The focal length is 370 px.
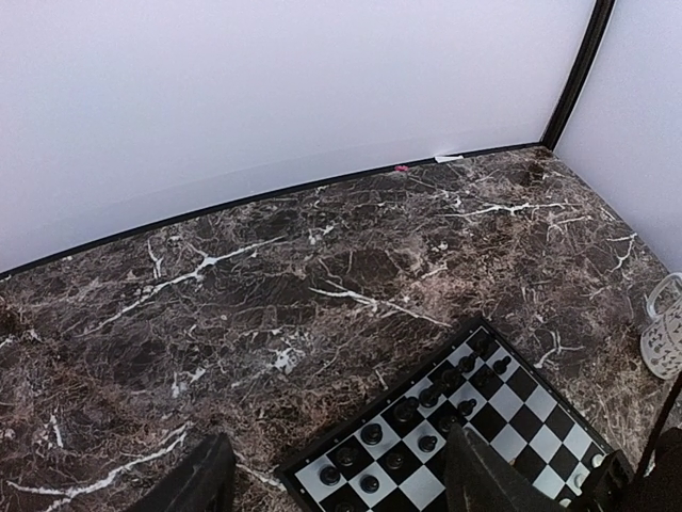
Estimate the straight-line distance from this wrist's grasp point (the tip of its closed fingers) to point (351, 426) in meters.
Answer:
0.239

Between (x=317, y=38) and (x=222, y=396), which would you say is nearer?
(x=222, y=396)

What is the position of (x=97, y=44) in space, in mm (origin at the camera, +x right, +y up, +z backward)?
(-253, 229, -292)

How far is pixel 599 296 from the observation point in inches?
17.65

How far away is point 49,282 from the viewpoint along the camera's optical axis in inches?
15.50

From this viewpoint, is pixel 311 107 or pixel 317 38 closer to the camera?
pixel 317 38

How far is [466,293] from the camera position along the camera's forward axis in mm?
437

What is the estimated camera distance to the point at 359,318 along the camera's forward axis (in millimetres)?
405

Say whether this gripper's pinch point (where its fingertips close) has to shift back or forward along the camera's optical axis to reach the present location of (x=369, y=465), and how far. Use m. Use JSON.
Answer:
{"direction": "forward", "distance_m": 0.193}

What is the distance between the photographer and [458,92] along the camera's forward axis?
56.4 cm

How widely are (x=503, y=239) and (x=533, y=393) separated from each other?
24.7 centimetres

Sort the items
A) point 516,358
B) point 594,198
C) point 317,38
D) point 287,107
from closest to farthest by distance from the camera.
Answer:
point 516,358
point 317,38
point 287,107
point 594,198

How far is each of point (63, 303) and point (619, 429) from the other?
28.01 inches

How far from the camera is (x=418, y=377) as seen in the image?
0.344 m

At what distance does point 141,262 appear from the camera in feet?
1.406

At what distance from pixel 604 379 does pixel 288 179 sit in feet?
1.761

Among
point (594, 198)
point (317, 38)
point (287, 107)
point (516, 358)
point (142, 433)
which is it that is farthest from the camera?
point (594, 198)

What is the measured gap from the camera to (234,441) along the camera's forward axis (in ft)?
1.001

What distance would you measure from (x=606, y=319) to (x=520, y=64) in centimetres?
48.0

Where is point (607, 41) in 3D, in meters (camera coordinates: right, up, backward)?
(0.594, 0.464, -0.532)

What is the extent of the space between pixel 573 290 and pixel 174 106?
59.4 cm

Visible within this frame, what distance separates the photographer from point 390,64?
0.476 metres

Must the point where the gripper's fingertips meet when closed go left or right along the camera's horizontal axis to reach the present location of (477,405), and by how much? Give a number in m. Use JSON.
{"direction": "right", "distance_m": 0.144}

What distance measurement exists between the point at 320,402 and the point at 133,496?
0.208 metres

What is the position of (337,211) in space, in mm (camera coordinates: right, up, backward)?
(8, 64, -514)

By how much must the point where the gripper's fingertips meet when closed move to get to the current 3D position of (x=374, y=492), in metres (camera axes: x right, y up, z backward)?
(0.034, -0.148, -0.177)

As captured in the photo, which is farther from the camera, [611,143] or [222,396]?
[611,143]
